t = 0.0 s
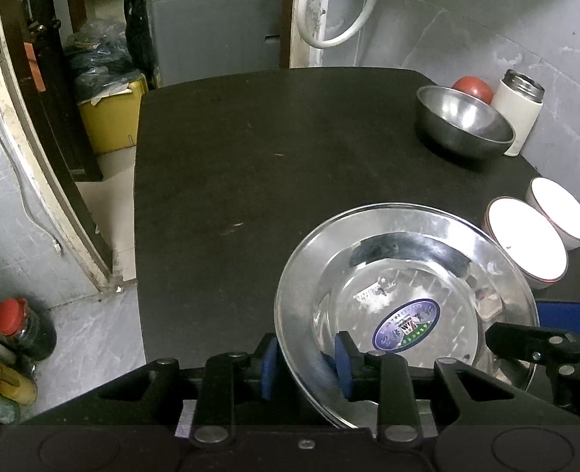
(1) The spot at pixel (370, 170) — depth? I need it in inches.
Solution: 12.0 inches
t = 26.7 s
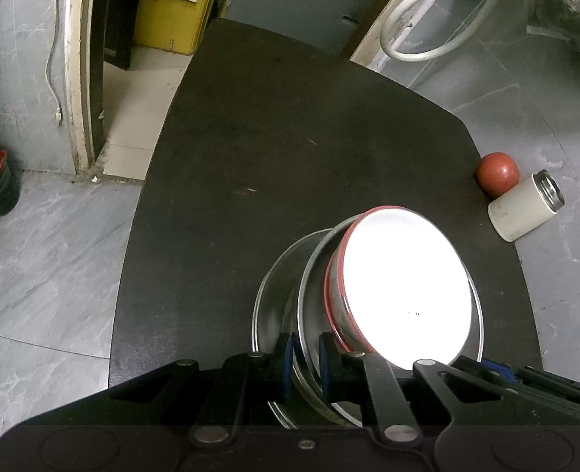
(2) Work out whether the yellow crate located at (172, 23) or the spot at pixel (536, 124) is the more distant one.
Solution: the yellow crate located at (172, 23)
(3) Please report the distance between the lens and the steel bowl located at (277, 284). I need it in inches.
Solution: 7.5 inches
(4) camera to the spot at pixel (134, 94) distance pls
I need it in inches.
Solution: 47.8 inches
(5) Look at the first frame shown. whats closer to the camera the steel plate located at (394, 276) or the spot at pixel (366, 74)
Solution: the steel plate located at (394, 276)
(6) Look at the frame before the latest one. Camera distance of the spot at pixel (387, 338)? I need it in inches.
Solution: 7.0 inches
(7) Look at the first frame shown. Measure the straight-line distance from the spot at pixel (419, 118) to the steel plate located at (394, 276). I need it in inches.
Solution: 9.0 inches
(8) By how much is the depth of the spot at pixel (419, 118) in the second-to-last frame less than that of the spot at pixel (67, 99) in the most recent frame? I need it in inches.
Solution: 14.1 inches
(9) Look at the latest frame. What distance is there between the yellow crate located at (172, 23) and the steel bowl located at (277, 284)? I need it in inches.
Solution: 63.2 inches
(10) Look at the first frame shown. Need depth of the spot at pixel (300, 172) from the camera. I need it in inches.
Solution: 11.6 inches
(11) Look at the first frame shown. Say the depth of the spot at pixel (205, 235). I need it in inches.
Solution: 9.6 inches
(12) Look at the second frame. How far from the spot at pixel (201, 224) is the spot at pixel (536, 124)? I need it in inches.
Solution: 20.1 inches
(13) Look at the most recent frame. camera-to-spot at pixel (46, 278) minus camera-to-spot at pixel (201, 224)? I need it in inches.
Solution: 21.7 inches
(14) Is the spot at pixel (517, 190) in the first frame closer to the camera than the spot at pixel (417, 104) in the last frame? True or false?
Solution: true
